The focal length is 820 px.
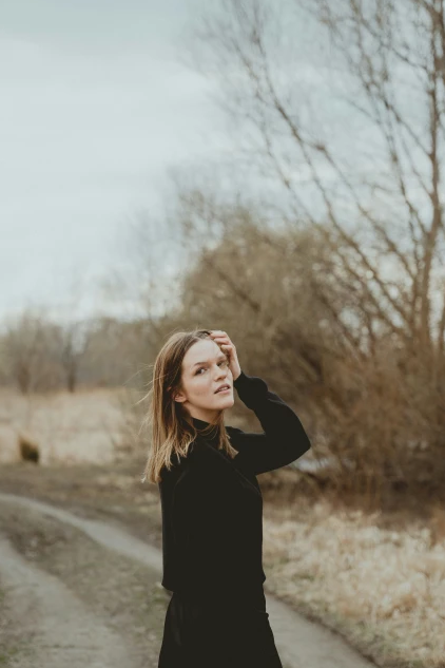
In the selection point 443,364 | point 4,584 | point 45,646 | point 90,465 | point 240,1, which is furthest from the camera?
point 90,465

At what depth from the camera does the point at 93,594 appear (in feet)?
29.1

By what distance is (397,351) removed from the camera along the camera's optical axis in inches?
506

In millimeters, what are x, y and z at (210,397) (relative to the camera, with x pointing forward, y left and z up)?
(2897, 43, -223)

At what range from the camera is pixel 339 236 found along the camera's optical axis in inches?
538

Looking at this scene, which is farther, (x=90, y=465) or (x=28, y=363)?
(x=28, y=363)

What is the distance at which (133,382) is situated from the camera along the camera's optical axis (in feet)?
64.1

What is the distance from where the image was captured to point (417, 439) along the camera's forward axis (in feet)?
41.8

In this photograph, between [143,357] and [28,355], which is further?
[28,355]

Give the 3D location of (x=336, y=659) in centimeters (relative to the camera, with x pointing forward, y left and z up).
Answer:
(684, -95, -269)

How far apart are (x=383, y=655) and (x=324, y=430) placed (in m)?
7.86

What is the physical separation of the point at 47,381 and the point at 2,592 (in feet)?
102

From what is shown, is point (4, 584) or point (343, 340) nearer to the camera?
point (4, 584)

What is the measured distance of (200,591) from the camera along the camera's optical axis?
268 centimetres

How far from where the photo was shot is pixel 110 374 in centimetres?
2641

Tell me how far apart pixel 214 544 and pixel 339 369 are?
11.3 metres

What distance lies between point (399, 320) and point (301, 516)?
3565mm

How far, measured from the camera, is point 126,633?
24.5 feet

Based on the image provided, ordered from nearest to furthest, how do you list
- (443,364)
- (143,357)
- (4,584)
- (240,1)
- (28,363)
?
1. (4,584)
2. (443,364)
3. (240,1)
4. (143,357)
5. (28,363)

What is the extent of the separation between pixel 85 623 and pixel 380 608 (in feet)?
9.18

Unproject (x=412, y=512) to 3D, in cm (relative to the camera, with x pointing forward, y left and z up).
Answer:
(1260, -293, -274)

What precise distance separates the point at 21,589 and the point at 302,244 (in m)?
7.69

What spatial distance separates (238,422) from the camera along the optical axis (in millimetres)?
16566
